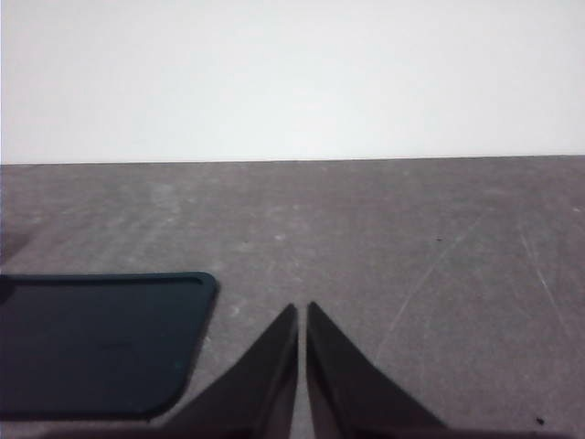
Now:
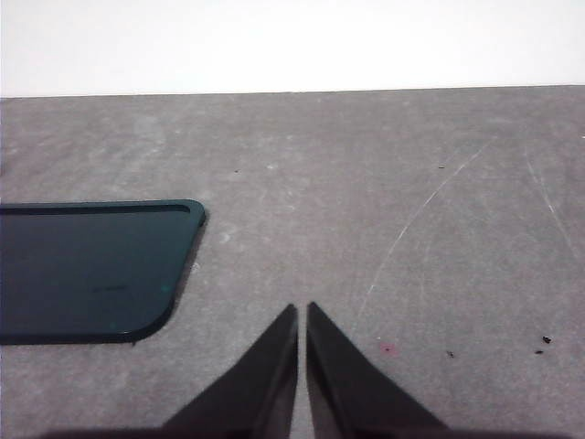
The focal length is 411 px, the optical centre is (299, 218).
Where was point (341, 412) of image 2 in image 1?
on the gripper
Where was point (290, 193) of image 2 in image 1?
[296, 265]
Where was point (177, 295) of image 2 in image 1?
[189, 372]
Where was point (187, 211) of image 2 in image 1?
[200, 284]
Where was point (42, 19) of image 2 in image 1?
[69, 95]
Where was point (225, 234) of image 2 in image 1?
[235, 307]
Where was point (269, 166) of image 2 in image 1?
[277, 237]
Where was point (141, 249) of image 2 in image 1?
[156, 322]
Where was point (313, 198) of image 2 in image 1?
[319, 270]
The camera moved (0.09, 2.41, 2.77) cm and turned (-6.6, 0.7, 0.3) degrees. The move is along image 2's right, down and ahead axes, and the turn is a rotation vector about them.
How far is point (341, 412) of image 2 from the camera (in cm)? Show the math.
Match in image 1: it moves with the camera, so can't triangulate
Depth by eye ~ 7.2 cm
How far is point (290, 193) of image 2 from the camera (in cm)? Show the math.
Match in image 1: (296, 265)
Lens distortion: small
With the camera's turn undone = (296, 265) rotated by (6.6, -0.7, -0.3) degrees = (291, 217)
Parallax in y = 217 - 193 = 24 px
Pixels from centre = 217 - 218 = -1 px
Depth = (focal length * move down - pixels from centre * move ahead) / parallax = (411 * 2.41 - (-1) * 2.77) / 24 = (990.51 - (-2.77)) / 24 = 993.28 / 24 = 41.4 cm
